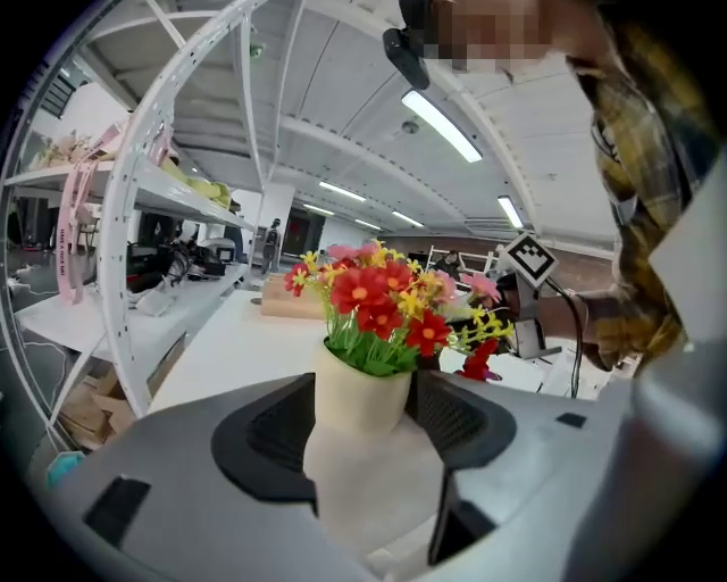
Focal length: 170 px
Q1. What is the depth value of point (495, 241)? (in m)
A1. 3.898m or so.

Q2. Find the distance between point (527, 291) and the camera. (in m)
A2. Looks like 0.161m.

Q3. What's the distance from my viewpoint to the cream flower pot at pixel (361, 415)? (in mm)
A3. It's roughly 141mm from the lens.

